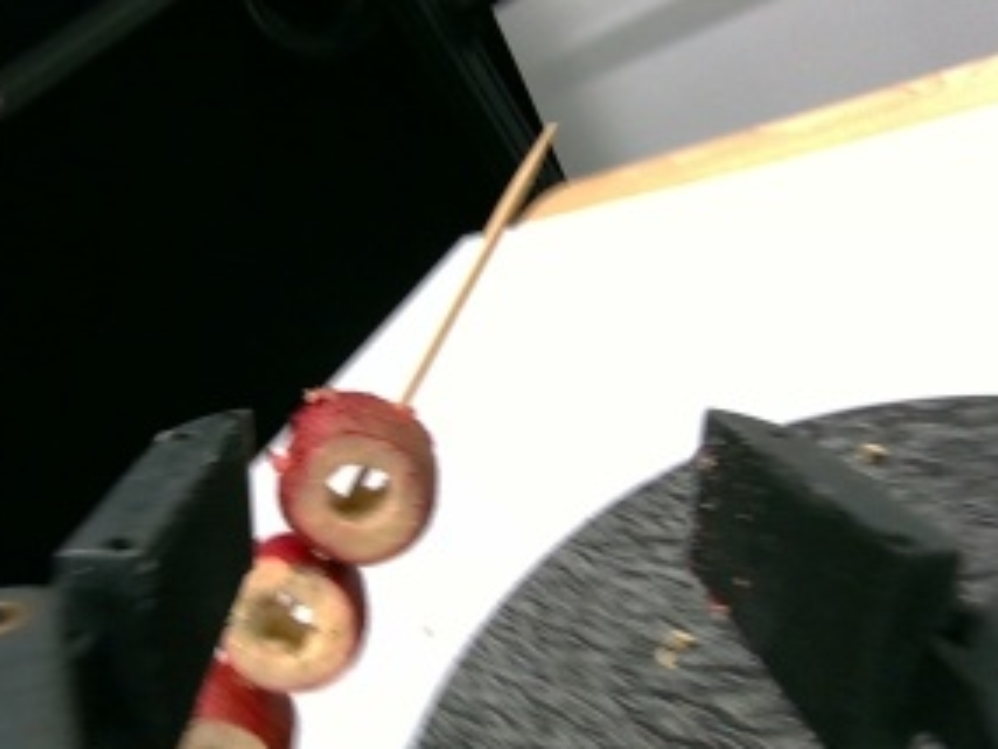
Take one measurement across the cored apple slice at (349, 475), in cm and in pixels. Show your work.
True size ≈ 2.8 cm
Endpoints: (284, 454), (433, 503)
Apparent size = √((433 − 284)² + (503 − 454)²) = 157 px
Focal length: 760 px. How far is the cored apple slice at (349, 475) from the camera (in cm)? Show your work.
Depth = focal length × true size ÷ apparent size = 760 × 2.8 ÷ 157 = 13.6 cm
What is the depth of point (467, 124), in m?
1.449
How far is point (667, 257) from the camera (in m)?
0.381
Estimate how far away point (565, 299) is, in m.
0.416
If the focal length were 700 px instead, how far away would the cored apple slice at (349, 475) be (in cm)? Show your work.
Depth = focal length × true size ÷ apparent size = 700 × 2.8 ÷ 157 = 12.5 cm
